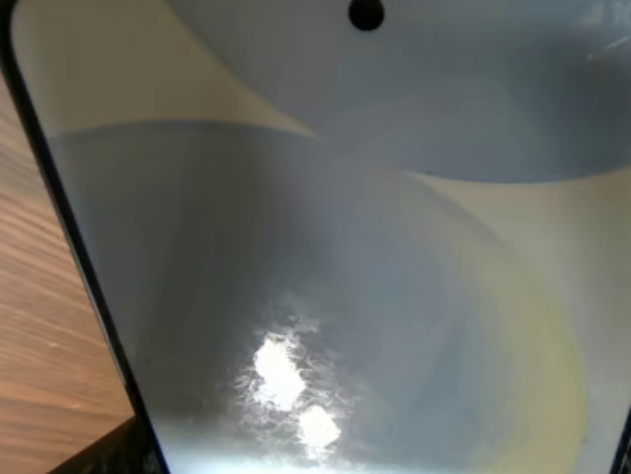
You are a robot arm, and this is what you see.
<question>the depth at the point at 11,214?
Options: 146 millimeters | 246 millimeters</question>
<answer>146 millimeters</answer>
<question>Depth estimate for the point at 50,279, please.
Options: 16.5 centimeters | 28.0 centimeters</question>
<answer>16.5 centimeters</answer>
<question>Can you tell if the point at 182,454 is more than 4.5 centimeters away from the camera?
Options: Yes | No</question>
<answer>Yes</answer>
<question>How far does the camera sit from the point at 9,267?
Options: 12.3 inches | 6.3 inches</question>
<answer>6.3 inches</answer>
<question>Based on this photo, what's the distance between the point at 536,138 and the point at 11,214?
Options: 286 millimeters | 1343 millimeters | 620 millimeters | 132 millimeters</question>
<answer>132 millimeters</answer>
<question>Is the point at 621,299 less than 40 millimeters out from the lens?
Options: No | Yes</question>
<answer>No</answer>
